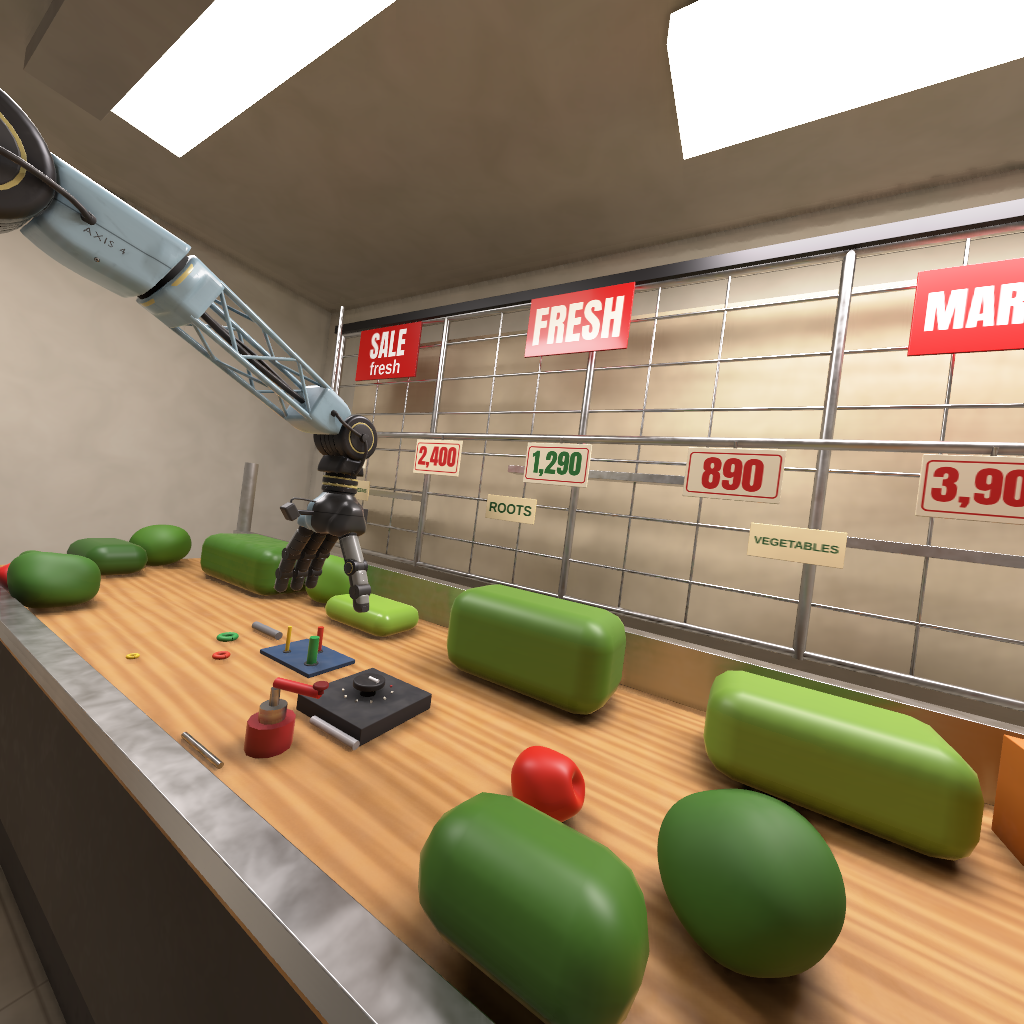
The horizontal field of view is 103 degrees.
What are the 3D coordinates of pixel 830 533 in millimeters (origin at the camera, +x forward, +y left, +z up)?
(1461, -1159, -78)

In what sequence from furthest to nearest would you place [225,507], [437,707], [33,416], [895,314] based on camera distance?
[225,507], [33,416], [895,314], [437,707]

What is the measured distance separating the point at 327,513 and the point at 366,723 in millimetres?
415

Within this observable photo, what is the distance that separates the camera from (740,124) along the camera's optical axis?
166.9cm

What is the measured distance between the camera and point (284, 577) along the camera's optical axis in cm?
73.8

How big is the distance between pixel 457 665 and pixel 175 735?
23.79 inches

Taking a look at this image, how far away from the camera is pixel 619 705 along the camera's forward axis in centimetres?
106.5

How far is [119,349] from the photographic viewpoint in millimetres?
2871

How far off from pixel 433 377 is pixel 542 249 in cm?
115.7

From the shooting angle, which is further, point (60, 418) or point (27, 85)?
point (60, 418)

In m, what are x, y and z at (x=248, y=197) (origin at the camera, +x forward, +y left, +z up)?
(2.640, 1.732, 2.068)

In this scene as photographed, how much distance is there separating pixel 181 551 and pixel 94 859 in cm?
135.9

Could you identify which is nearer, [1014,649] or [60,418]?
[1014,649]

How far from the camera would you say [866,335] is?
1.730 metres

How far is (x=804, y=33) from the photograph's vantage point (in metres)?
1.348

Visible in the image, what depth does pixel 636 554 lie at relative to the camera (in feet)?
7.052

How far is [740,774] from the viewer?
2.498ft

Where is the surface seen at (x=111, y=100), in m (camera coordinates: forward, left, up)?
(1.875, 1.871, 1.922)

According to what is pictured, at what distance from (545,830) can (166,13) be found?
9.063 feet

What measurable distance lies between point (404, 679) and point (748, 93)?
95.64 inches

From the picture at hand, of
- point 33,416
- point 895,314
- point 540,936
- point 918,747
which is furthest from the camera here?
point 33,416

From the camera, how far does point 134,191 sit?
2.723 m

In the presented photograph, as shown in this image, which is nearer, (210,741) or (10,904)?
(210,741)
